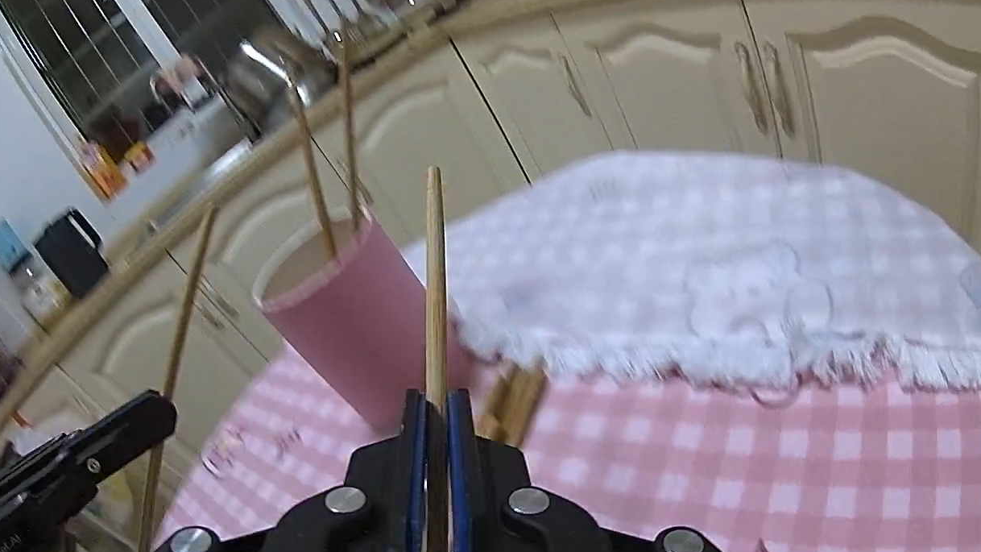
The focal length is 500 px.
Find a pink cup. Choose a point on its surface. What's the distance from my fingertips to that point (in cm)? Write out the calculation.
Where the fingertips would meet: at (441, 417), depth ≈ 12.9 cm
Pink cup: at (350, 312), depth ≈ 24.4 cm
Forward = object depth - fingertip depth = 24.4 - 12.9 = 11.5 cm
Right of the fingertips ≈ -4.4 cm
Down from the fingertips ≈ -2.0 cm
Total distance = √(forward² + right² + down²) = √(11.5² + (-4.4)² + (-2.0)²) = 12.5 cm
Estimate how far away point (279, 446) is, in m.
0.34
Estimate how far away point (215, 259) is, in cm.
108.3
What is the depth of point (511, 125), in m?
1.25
